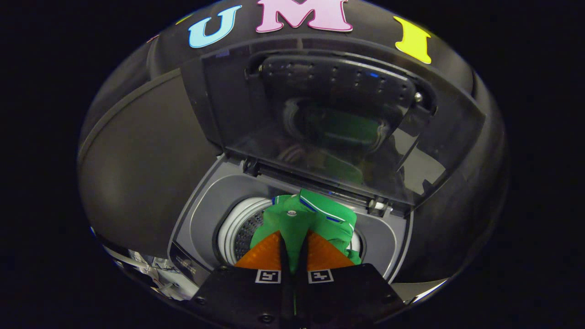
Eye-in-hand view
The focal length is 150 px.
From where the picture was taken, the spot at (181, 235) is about 20.5 cm away.
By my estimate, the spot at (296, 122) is 20.1 cm from the camera.
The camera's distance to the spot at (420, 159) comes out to 16.3 cm.
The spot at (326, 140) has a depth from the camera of 20.9 cm.
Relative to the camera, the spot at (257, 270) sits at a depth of 6.4 cm.
